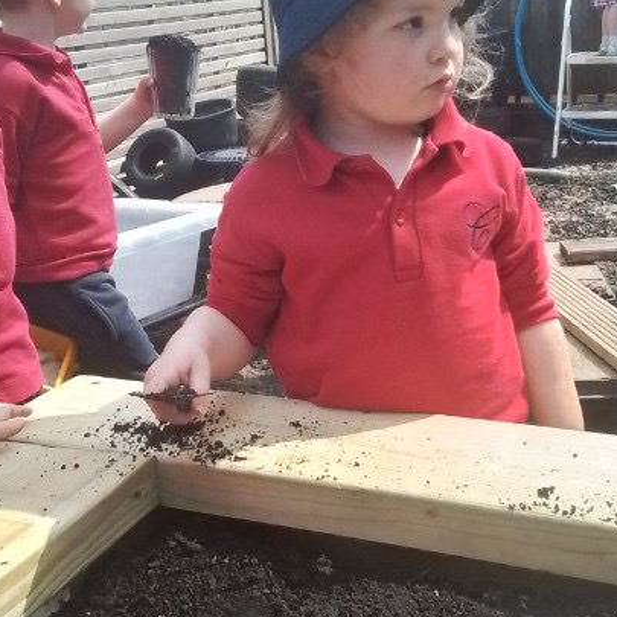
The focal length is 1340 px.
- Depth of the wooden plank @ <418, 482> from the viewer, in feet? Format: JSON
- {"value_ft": 3.2}
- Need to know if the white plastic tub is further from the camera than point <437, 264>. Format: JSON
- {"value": true}
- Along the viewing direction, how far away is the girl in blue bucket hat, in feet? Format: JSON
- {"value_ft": 4.0}
